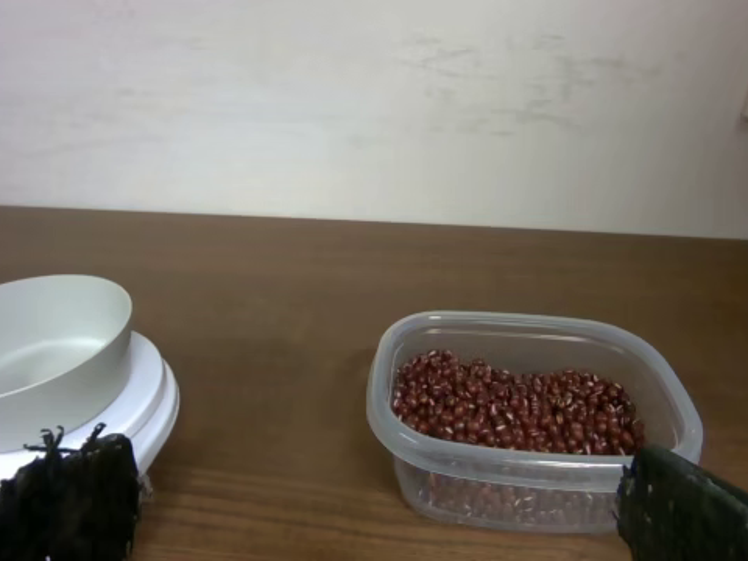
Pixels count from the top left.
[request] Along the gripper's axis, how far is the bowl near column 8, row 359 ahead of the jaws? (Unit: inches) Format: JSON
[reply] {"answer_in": 7.6}
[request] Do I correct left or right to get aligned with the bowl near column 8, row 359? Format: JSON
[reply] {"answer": "left"}
